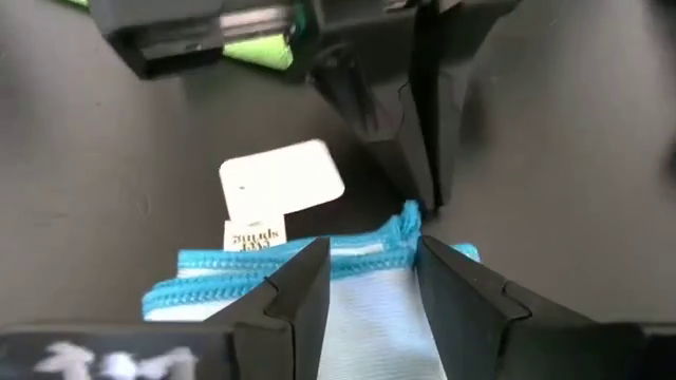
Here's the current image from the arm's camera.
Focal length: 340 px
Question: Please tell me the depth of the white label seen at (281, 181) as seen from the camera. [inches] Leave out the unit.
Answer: 6.2

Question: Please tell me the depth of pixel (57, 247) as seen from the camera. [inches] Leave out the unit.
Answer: 5.6

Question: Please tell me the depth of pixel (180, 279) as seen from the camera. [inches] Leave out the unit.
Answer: 5.1

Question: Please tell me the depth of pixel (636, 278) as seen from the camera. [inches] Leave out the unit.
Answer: 5.1

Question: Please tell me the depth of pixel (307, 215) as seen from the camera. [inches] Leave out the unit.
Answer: 5.8

